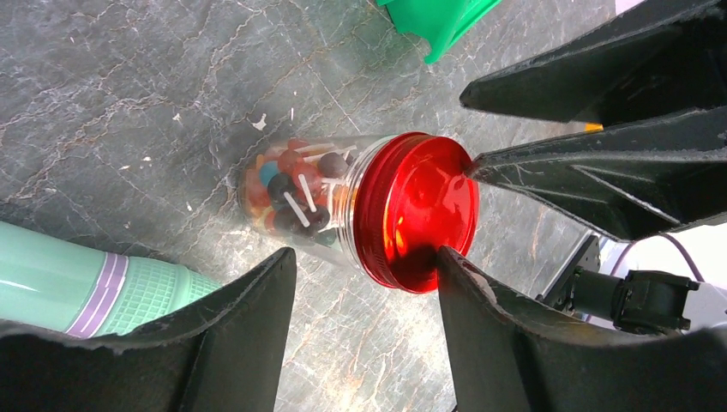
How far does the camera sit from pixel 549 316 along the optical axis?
0.258 feet

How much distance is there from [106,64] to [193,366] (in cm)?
17.2

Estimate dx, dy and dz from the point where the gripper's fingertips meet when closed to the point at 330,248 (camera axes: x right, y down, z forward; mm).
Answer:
(-14, -2, 4)

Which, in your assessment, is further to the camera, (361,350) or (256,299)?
(361,350)

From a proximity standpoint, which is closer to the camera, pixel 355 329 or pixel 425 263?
pixel 425 263

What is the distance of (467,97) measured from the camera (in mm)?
153

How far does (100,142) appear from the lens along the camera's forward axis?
174 mm

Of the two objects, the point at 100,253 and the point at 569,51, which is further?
the point at 100,253

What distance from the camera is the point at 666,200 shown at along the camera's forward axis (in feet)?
0.460

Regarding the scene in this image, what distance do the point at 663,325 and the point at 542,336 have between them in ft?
1.648

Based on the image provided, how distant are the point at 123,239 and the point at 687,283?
560 millimetres

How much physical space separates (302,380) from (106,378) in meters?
0.242

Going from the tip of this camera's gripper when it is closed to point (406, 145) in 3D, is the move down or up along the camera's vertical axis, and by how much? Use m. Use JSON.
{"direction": "up", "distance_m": 0.041}

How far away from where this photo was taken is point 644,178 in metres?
0.138

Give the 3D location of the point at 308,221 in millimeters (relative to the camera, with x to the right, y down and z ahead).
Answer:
(-26, 6, 159)

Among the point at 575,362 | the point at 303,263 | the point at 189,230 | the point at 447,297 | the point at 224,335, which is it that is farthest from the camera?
the point at 303,263

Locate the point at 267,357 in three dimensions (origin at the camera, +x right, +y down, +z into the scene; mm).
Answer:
(-29, 42, 104)

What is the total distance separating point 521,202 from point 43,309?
42.6 centimetres

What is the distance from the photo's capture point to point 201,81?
0.651 feet

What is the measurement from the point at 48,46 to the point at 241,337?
16.5 centimetres

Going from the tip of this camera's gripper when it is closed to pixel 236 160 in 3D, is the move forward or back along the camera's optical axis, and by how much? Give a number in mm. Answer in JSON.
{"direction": "forward", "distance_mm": 66}

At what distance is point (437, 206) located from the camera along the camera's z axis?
5.58 inches

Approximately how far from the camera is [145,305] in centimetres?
15.6

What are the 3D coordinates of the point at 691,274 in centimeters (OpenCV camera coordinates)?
(62.2, 13.0, 70.9)

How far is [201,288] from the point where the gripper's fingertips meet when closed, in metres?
0.086

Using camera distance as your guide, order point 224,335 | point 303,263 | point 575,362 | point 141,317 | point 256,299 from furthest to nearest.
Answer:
point 303,263, point 141,317, point 256,299, point 224,335, point 575,362

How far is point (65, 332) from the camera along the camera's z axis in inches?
5.87
